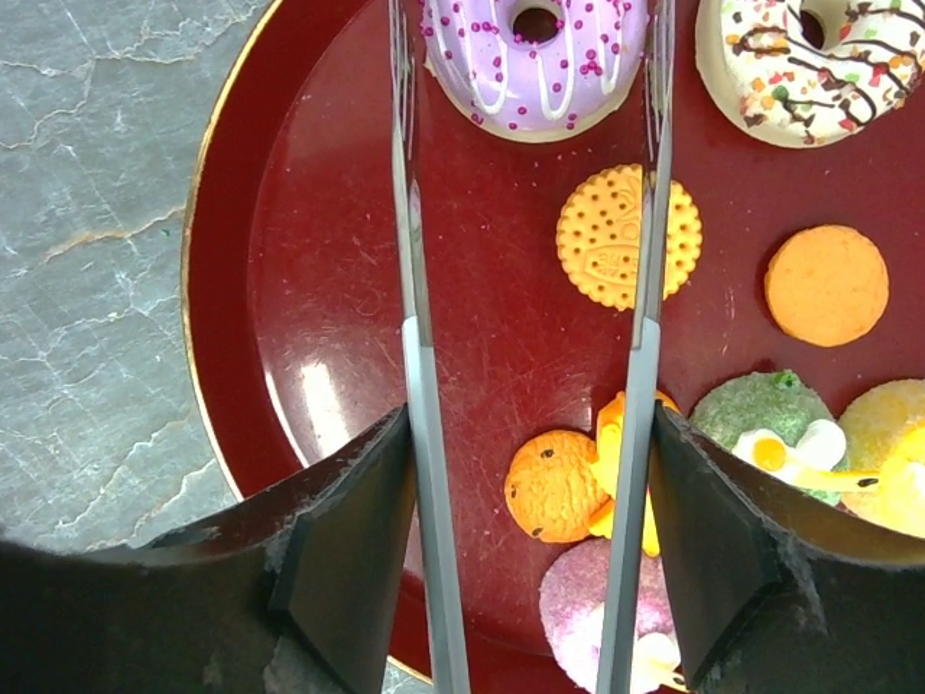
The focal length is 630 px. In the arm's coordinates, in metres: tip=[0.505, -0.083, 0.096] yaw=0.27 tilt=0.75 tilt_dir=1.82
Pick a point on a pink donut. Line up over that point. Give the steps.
Pink donut: pixel (531, 58)
Going straight down, the gripper lands at: (531, 365)
Gap right in the image ≈ 0.000 m
Gap up in the image ≈ 0.095 m
Image right, in the arm's axes = (cos(yaw), sin(yaw)) = (cos(0.27), sin(0.27)) = (0.964, 0.267)
Image up, in the arm's axes = (-sin(yaw), cos(yaw)) = (-0.267, 0.964)
Move = gap right * image right + gap up * image up = 0.000 * (0.964, 0.267) + 0.095 * (-0.267, 0.964) = (-0.025, 0.092) m
Target = tip + move = (0.505, -0.083) + (-0.025, 0.092) = (0.480, 0.009) m
Distance to move = sqrt((-0.025)^2 + 0.092^2) = 0.095 m
Lined up before the move (within 0.02 m)? 0.095 >= 0.02, so no
